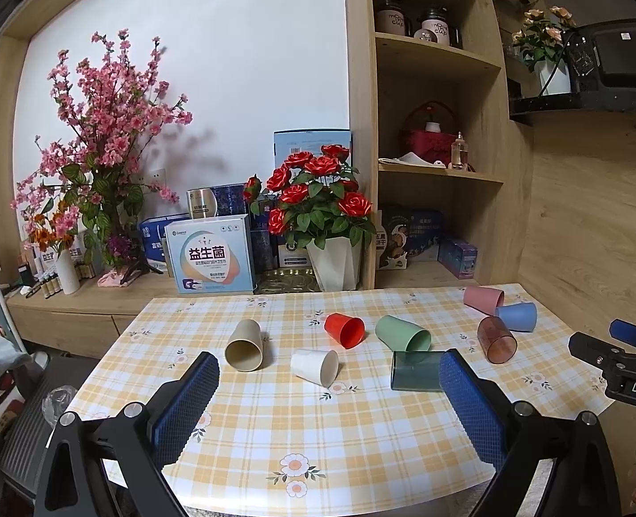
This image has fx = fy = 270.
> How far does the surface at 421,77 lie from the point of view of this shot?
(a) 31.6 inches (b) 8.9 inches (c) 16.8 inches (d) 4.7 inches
(a)
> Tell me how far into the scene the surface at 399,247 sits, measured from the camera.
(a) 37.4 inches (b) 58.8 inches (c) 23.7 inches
(a)
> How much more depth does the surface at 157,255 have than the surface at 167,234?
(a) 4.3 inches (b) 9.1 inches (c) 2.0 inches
(b)
